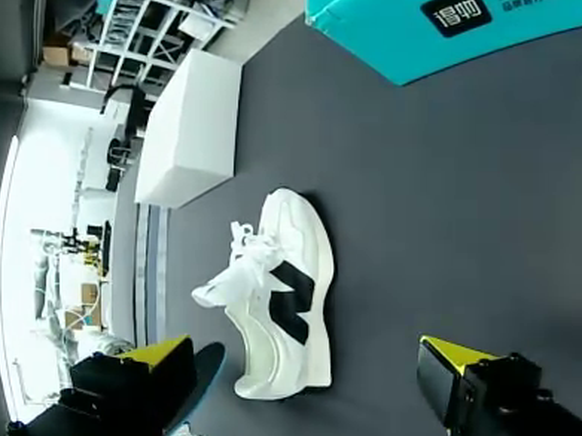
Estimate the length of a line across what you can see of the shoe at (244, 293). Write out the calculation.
Real span ≈ 16.6 cm
Opposite edges: (194, 292), (325, 296)
Apparent span = √((325 - 194)² + (296 - 292)²) = 131 px
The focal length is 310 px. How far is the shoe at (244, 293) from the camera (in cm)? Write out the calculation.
Distance = focal length × real span / apparent span = 310 × 16.6 / 131 = 39.3 cm
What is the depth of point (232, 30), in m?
2.887
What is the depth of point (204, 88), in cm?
62.0
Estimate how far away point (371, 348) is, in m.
0.352
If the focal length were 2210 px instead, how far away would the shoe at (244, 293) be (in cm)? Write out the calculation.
Distance = focal length × real span / apparent span = 2210 × 16.6 / 131 = 280.0 cm
